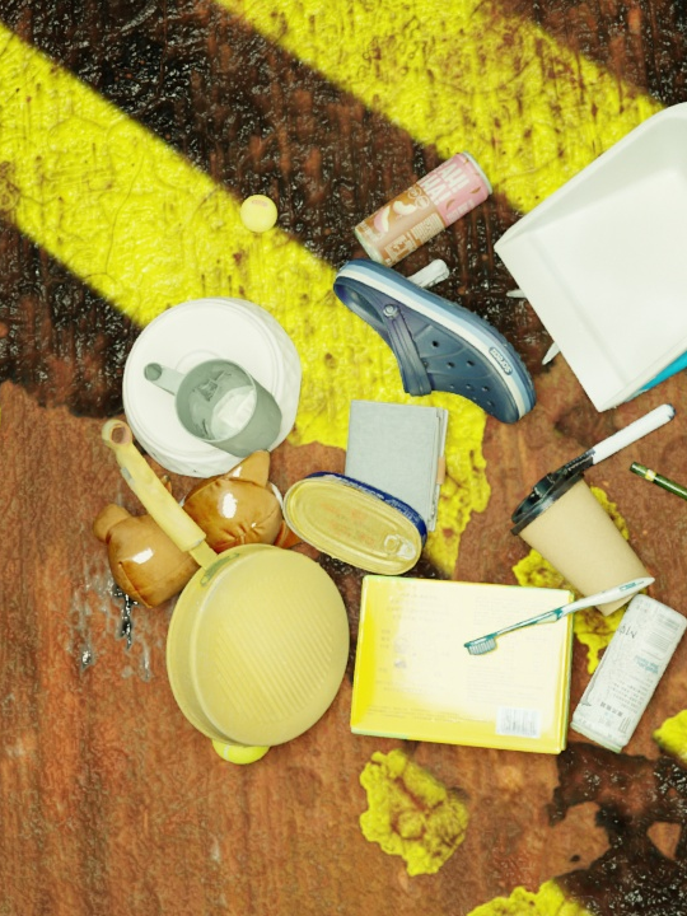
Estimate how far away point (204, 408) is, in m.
1.141
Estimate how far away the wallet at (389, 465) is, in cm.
121.6
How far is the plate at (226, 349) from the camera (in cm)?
126.8
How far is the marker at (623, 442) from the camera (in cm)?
119.1
